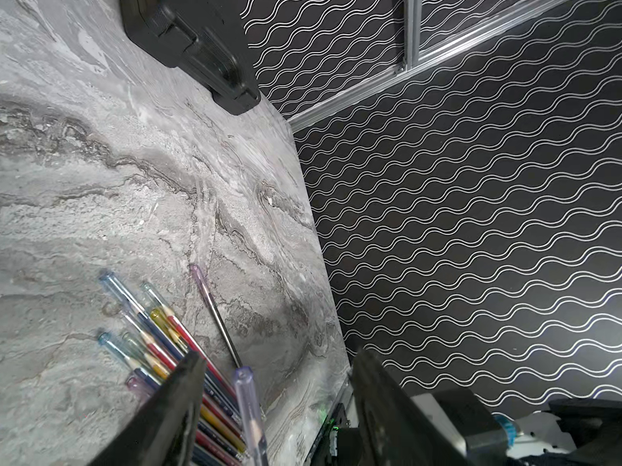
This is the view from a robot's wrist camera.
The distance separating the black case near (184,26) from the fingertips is 35.3 centimetres.
